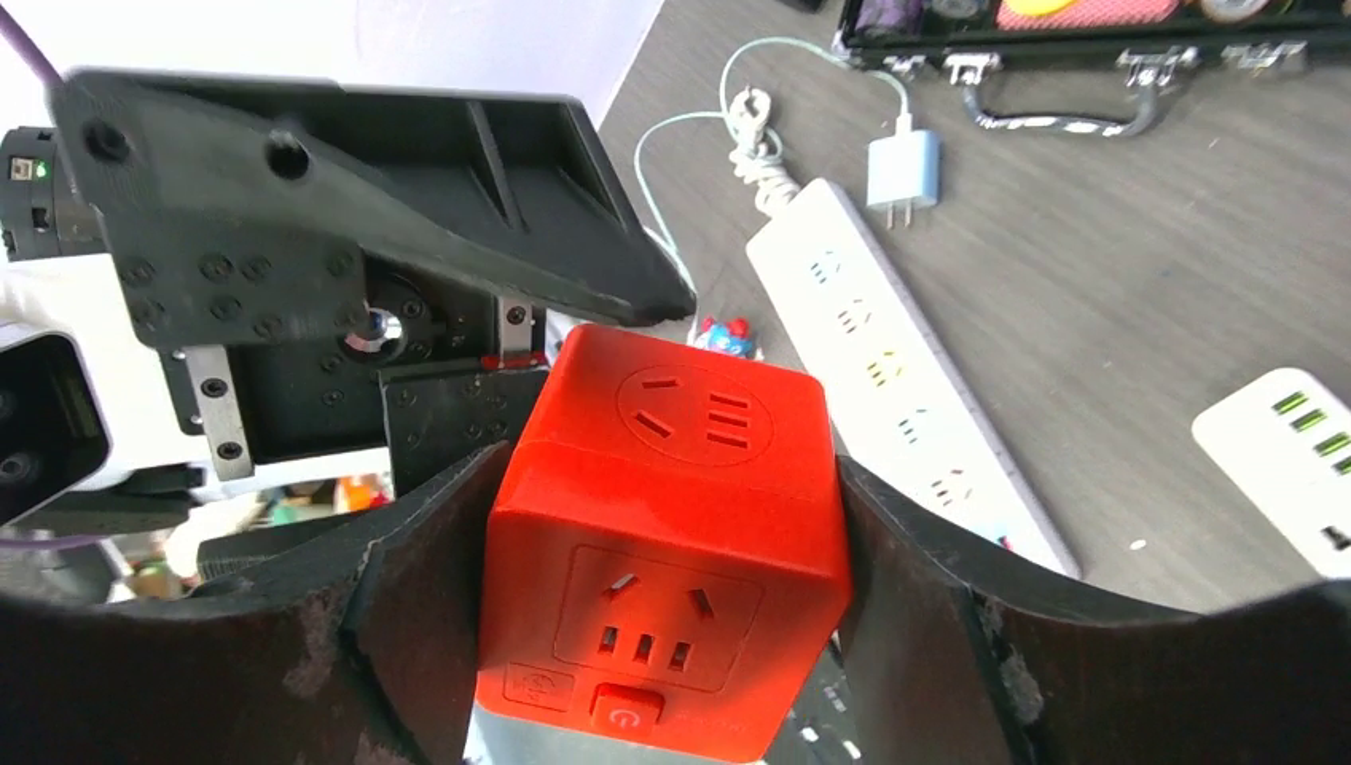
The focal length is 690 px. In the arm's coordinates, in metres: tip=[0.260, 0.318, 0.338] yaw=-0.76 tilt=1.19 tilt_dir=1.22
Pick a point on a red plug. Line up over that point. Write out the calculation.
Red plug: at (668, 558)
Going straight down, the gripper lands at: (1087, 471)
Error right in the image ≈ 0.029 m, ignoring height (the point only appears left of the landing spot because of the viewpoint)
Error up in the image ≈ -0.016 m
Image right, in the arm's axes = (cos(yaw), sin(yaw)) = (cos(-0.76), sin(-0.76)) = (0.725, -0.689)
Image up, in the arm's axes = (-sin(yaw), cos(yaw)) = (0.689, 0.725)
Move = error right × image right + error up × image up = 0.029 × (0.725, -0.689) + (-0.016) × (0.689, 0.725) = (0.010, -0.032) m
New position = tip + move = (0.260, 0.318) + (0.010, -0.032) = (0.270, 0.286) m
Length of the move = √(0.010² + (-0.032)²) = 0.034 m
Lined up to begin with (within 0.02 m)? 0.034 ≥ 0.02, so no
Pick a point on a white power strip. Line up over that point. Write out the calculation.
White power strip: at (912, 423)
Going straight down, the gripper lands at: (1087, 471)
Error right in the image ≈ -0.086 m
Error up in the image ≈ 0.030 m
Image right, in the arm's axes = (cos(yaw), sin(yaw)) = (cos(-0.76), sin(-0.76)) = (0.725, -0.689)
Image up, in the arm's axes = (-sin(yaw), cos(yaw)) = (0.689, 0.725)
Move = error right × image right + error up × image up = -0.086 × (0.725, -0.689) + 0.030 × (0.689, 0.725) = (-0.042, 0.081) m
New position = tip + move = (0.260, 0.318) + (-0.042, 0.081) = (0.218, 0.399) m
Length of the move = √((-0.042)² + 0.081²) = 0.091 m
Lined up to begin with (within 0.02 m)? 0.091 ≥ 0.02, so no
